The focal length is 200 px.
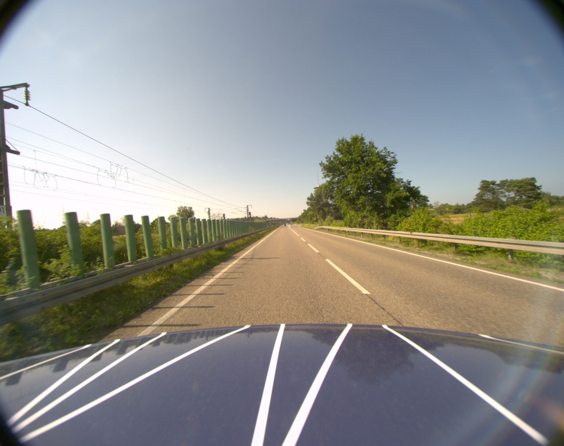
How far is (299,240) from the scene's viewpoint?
1838cm

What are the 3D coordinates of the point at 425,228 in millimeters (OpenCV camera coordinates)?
(9296, 203, 12963)

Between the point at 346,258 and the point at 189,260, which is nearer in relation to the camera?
the point at 189,260

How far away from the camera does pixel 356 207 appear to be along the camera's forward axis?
2415 centimetres

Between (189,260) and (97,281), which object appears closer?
(97,281)

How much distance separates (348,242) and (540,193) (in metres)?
92.8

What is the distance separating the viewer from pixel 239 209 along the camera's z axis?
6873cm

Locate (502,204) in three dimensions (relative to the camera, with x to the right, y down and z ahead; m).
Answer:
(76.76, -7.15, 69.32)

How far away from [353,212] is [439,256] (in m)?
17.9

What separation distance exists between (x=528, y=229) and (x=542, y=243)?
982mm

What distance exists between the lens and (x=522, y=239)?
7126 mm

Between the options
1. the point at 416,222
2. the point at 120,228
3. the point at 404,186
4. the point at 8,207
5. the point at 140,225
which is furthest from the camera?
the point at 404,186

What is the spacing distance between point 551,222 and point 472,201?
95.4 m

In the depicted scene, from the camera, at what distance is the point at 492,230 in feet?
26.8

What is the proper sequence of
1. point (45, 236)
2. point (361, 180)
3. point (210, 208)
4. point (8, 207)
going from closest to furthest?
point (45, 236)
point (8, 207)
point (361, 180)
point (210, 208)

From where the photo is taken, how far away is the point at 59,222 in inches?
142

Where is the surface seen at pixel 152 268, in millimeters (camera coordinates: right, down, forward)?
(-3439, 1138, 5199)

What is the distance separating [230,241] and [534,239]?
44.0ft

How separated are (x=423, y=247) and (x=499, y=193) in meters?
91.4

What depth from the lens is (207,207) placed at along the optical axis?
6871 centimetres

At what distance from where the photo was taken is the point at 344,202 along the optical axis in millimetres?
27257

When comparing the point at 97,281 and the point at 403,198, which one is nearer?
the point at 97,281

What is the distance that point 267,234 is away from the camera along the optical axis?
29.1m
